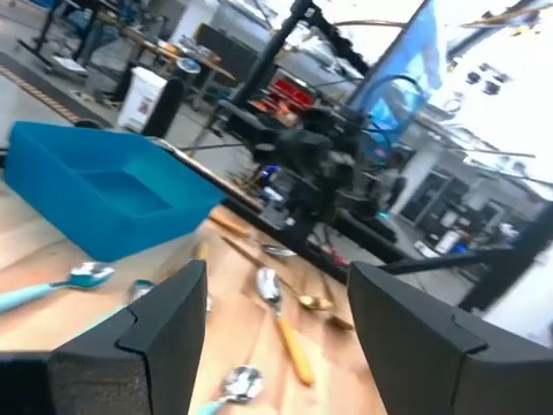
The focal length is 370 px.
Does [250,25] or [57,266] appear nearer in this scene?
[57,266]

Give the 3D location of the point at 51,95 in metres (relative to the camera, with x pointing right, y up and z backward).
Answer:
(-2.116, 1.056, -3.321)

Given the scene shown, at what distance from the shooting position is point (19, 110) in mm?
2685

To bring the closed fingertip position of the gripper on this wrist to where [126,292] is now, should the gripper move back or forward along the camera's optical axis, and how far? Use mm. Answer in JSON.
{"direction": "forward", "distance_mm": 248}

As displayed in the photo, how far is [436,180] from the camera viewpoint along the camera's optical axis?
4.421 meters

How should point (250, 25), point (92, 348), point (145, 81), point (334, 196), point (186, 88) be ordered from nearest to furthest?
point (92, 348)
point (334, 196)
point (186, 88)
point (145, 81)
point (250, 25)

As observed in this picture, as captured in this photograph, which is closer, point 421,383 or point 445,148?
point 421,383

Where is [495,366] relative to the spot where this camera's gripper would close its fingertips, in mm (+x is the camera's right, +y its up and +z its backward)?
(31, -3, 54)

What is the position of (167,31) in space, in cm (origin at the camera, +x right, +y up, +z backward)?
(-148.6, 238.9, -495.9)

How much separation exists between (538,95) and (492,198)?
113.2 cm

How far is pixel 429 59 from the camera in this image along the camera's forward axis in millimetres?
1116

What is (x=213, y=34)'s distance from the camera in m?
5.213

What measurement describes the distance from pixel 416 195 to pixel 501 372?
4.726 metres

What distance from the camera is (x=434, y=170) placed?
14.523 ft

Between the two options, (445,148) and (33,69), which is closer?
(33,69)

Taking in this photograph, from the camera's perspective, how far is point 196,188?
1.937 feet

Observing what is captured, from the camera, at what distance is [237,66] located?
17.717 feet

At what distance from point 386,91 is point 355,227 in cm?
38.2

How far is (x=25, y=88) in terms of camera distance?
3.119 metres

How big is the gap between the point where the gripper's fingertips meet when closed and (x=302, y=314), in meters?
0.454

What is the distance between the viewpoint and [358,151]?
602 mm

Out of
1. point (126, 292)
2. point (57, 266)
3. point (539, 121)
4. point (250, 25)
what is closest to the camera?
point (57, 266)

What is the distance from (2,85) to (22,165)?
3.383 metres

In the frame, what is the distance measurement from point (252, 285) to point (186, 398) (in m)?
0.457

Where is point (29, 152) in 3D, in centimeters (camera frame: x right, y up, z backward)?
(-25.9, 5.7, -36.8)

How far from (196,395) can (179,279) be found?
258mm

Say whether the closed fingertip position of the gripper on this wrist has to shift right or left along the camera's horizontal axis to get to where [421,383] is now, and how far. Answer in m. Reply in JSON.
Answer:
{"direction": "right", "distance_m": 0.026}
